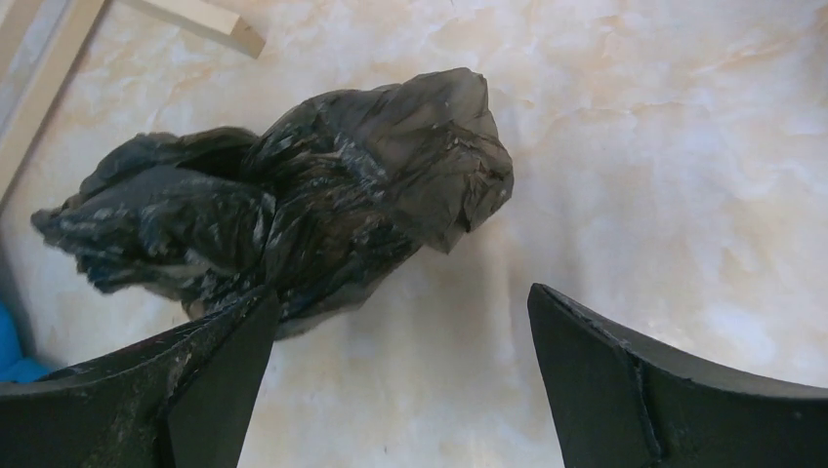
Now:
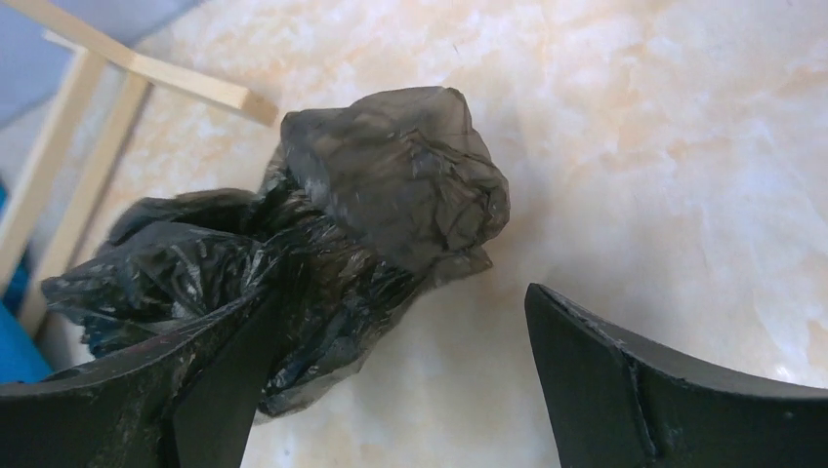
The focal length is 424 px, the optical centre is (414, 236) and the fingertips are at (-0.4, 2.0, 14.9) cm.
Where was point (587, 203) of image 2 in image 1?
[563, 149]
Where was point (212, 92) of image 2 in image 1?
[195, 13]
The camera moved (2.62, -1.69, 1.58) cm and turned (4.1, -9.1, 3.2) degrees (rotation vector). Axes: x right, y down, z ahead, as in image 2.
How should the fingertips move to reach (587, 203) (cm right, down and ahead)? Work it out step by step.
Match in image 1: (563, 149)
Lens distortion: small
Without the rotation = (563, 149) rotated by (-4.1, 9.1, -3.2) degrees = (636, 165)
Disparity in x = 636 - 587 = 49 px
Pixels from centre = 636 - 414 = 222 px
Depth = (focal length * move right - pixels from centre * move ahead) / disparity = (424 * 2.62 - 222 * 1.58) / 49 = (1110.88 - 350.76) / 49 = 760.12 / 49 = 15.5 cm
Right of the camera = (x - centre x) * depth / focal length = (587 - 414) * 15.5 / 424 = 6.3 cm
Down from the camera = (y - centre y) * depth / focal length = (203 - 236) * 15.5 / 424 = -1.2 cm
From the fingertips = (right, down, depth) - fingertips = (6.3, -1.2, 15.5) - (-0.4, 2.0, 14.9) = (6.7, -3.2, 0.6) cm
Between the fingers? no
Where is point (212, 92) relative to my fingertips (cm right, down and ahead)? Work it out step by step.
Match in image 1: (195, 13)
Lens distortion: small
Without the rotation = (195, 13) rotated by (-4.1, 9.1, -3.2) degrees = (270, 73)
Disparity in x = 270 - 212 = 58 px
Pixels from centre = 270 - 414 = -144 px
Depth = (focal length * move right - pixels from centre * move ahead) / disparity = (424 * 2.62 - (-144) * 1.58) / 58 = (1110.88 - (-227.52)) / 58 = 1338.4 / 58 = 23.1 cm
Right of the camera ≈ -11.1 cm
Down from the camera ≈ -8.0 cm
From the fingertips = (right, down, depth) - fingertips = (-11.1, -8.0, 23.1) - (-0.4, 2.0, 14.9) = (-10.7, -10.0, 8.2) cm
Between the fingers? no
